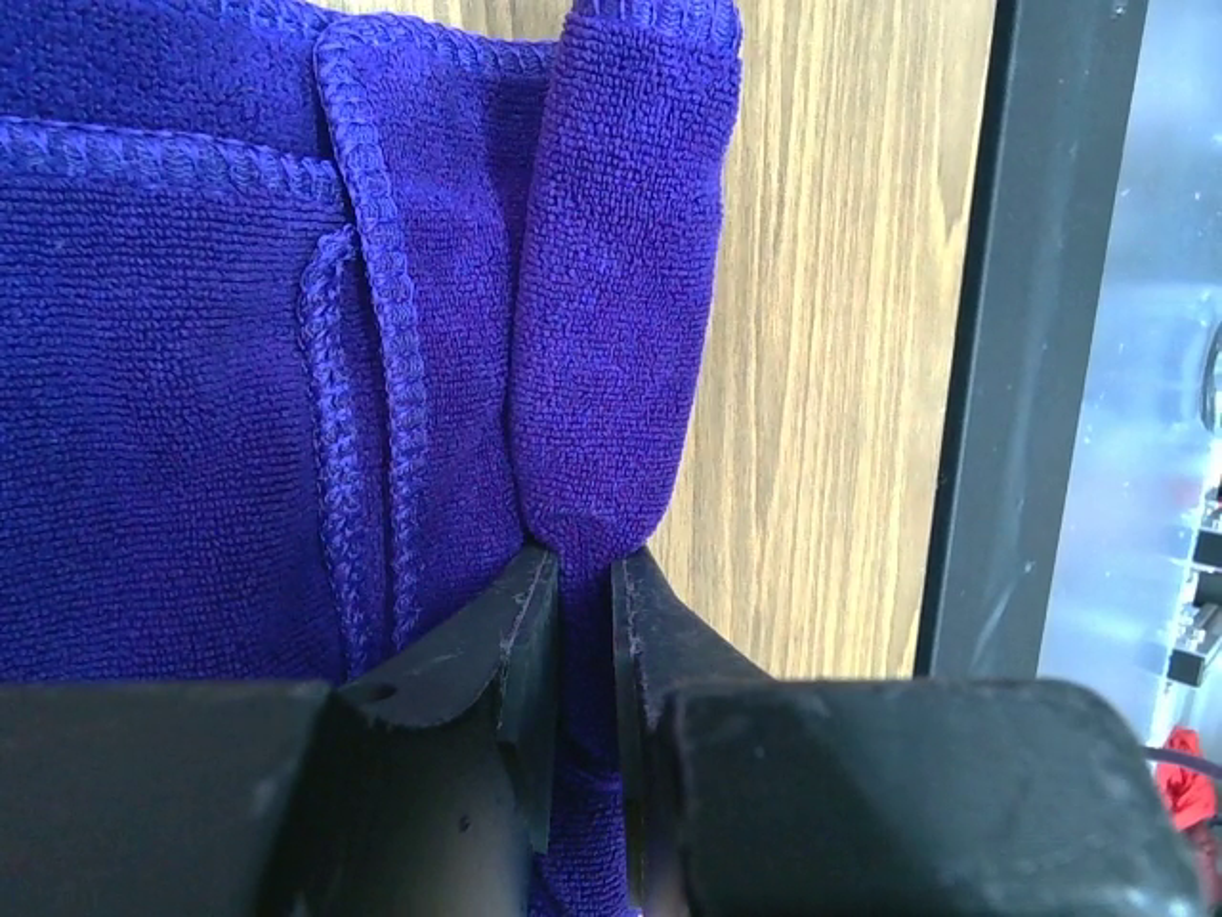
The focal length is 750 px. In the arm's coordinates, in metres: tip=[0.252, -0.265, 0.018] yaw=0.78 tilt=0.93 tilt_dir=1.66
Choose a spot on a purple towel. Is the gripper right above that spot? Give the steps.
Purple towel: at (358, 287)
Spot straight below the gripper: (550, 536)
Offset right in the image: about -0.043 m
Offset up in the image: about 0.051 m
Image right, in the arm's axes = (cos(yaw), sin(yaw)) = (cos(0.78), sin(0.78)) = (0.711, 0.703)
Image up, in the arm's axes = (-sin(yaw), cos(yaw)) = (-0.703, 0.711)
Move = offset right * image right + offset up * image up = -0.043 * (0.711, 0.703) + 0.051 * (-0.703, 0.711) = (-0.066, 0.006) m
Target = tip + move = (0.252, -0.265) + (-0.066, 0.006) = (0.186, -0.259) m
Distance to move = sqrt((-0.066)^2 + 0.006^2) = 0.066 m
Lined up (within 0.02 m)? 0.066 >= 0.02, so no
